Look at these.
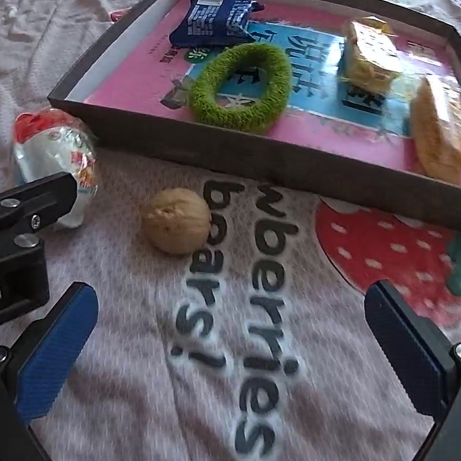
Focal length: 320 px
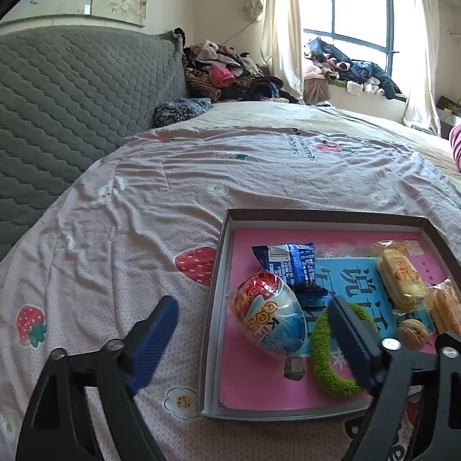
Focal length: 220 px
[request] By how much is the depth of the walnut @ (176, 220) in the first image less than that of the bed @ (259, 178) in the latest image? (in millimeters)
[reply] 234mm
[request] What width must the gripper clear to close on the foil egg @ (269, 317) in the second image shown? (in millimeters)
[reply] 47mm
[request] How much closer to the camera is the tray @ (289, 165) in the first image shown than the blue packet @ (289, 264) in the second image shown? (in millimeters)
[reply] 52mm
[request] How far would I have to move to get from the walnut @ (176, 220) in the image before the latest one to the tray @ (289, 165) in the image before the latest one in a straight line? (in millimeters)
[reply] 64mm
